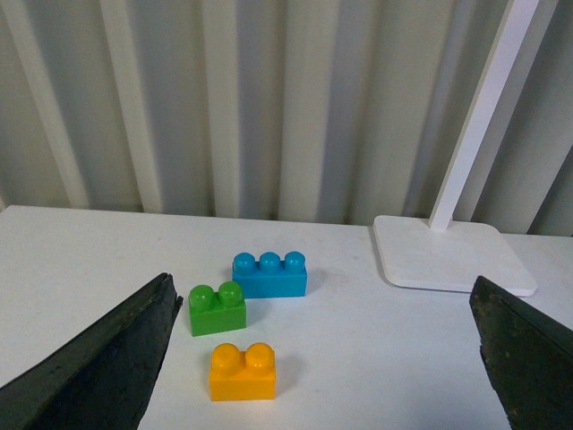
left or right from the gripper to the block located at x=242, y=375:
left
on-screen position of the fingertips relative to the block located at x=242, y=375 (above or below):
above
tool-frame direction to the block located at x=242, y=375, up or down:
down
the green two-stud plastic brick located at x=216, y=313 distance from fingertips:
33.2 cm
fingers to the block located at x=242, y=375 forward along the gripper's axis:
14.3 cm
